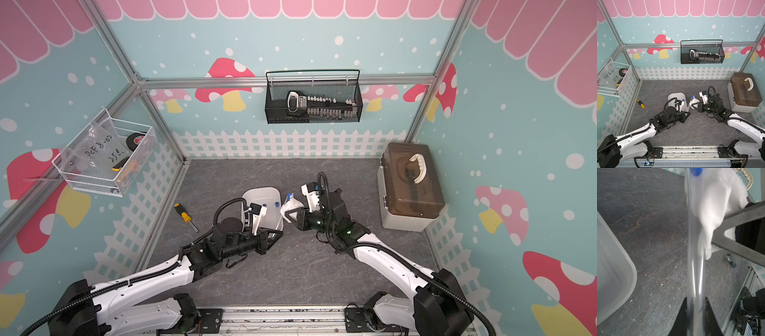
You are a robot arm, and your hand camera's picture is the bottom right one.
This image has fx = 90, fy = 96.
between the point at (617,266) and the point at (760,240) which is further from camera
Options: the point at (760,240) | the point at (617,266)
the point at (617,266)
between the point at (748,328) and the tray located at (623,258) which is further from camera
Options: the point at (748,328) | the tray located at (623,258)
the point at (748,328)
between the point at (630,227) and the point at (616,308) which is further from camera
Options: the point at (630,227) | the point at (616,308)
the point at (630,227)
